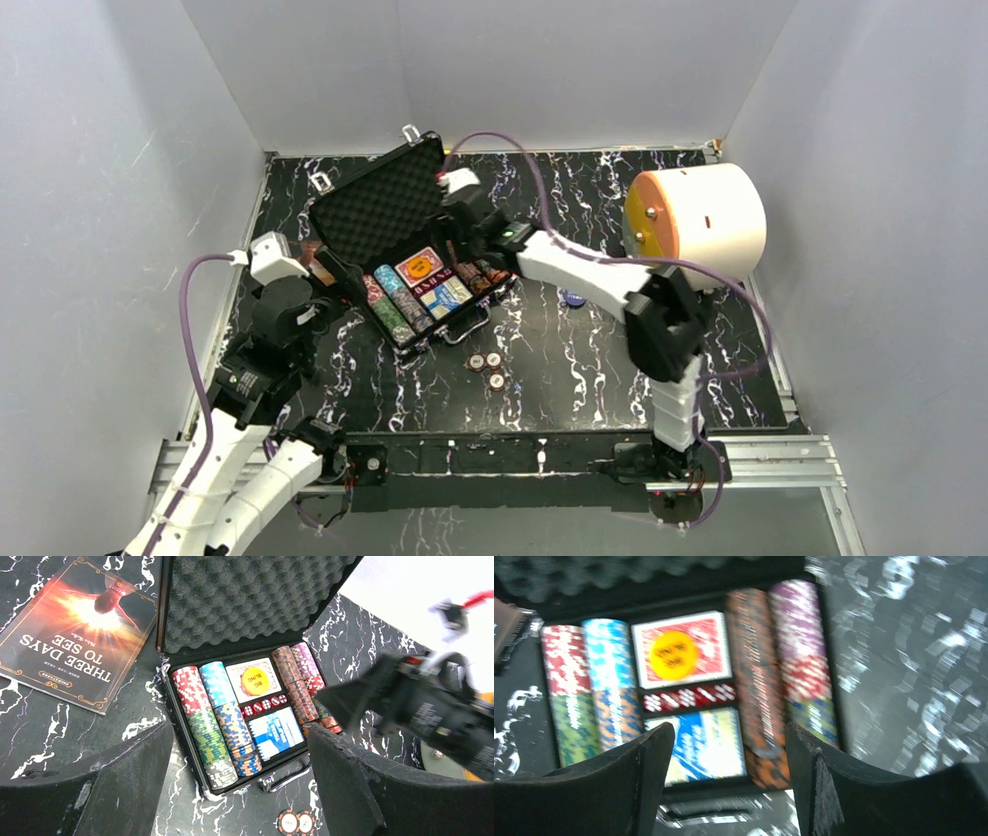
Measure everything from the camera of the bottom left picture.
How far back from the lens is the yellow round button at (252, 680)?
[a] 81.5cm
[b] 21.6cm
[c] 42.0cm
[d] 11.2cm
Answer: c
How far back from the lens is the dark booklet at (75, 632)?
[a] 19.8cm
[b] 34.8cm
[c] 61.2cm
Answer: b
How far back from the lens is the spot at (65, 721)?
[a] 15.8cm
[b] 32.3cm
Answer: b
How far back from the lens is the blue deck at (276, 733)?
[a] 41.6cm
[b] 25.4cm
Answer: a
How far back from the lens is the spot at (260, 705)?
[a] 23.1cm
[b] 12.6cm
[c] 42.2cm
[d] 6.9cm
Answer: c
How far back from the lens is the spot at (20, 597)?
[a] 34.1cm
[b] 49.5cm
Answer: a
